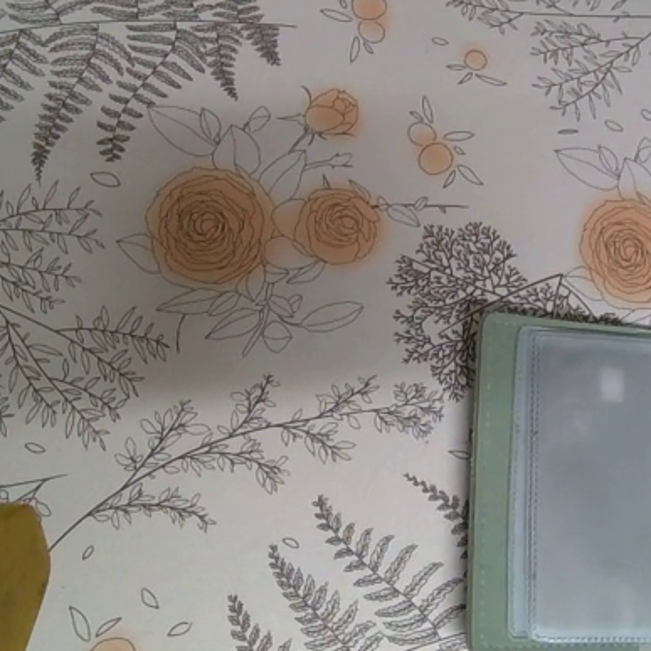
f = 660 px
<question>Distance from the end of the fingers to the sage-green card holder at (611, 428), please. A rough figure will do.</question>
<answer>14 cm, roughly.</answer>
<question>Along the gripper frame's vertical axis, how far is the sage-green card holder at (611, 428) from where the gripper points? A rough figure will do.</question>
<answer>The gripper should go 6 cm down.</answer>
